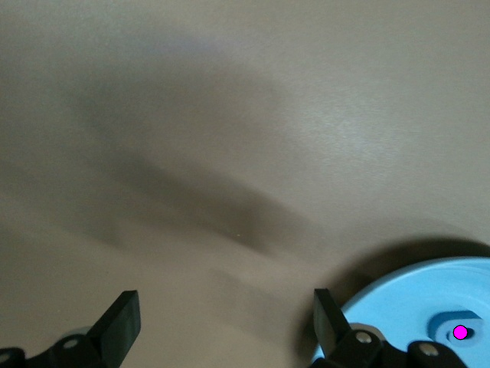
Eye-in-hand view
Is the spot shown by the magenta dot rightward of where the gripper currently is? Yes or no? Yes
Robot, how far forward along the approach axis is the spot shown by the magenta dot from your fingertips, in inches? 1.7
